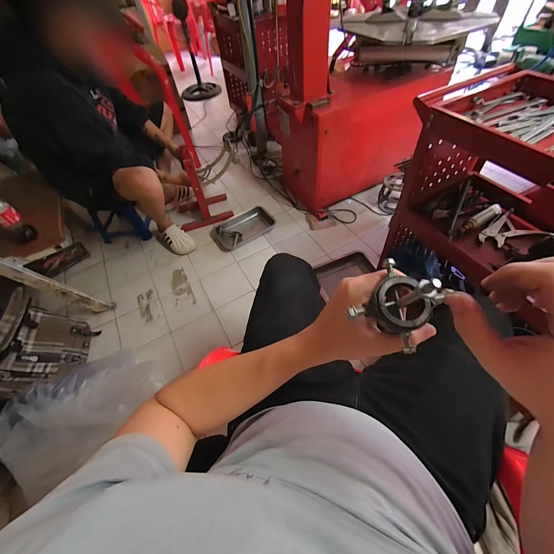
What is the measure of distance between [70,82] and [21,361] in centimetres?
90.7

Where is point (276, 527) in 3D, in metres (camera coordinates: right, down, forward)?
(0.000, 0.172, 0.184)

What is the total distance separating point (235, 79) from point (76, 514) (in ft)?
7.693

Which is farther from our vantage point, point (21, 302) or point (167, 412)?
point (21, 302)

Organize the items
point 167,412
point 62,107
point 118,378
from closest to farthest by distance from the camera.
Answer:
1. point 167,412
2. point 118,378
3. point 62,107

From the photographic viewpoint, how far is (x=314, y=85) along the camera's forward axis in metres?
1.055

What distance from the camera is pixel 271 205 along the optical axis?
59.88 inches

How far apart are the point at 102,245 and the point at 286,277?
1.245m

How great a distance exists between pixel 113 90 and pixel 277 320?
1.191 m

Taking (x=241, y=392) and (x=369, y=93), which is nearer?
(x=241, y=392)

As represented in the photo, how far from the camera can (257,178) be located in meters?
1.654

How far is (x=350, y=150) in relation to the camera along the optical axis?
1.465 m

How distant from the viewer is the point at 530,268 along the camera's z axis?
0.166 m

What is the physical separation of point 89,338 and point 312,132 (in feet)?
4.018

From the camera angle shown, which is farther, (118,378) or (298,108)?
(298,108)

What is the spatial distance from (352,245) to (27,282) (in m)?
1.288

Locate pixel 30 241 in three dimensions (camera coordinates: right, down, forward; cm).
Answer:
(-82.5, -11.7, 89.7)

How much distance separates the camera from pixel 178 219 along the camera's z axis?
1530 millimetres

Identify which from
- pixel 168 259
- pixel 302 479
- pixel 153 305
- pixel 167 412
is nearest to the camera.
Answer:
pixel 302 479

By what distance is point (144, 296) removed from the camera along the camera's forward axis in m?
1.219

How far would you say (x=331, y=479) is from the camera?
0.891ft

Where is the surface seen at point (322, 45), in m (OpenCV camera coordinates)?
(0.166, -0.839, 0.974)

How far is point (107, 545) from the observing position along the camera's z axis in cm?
15.7
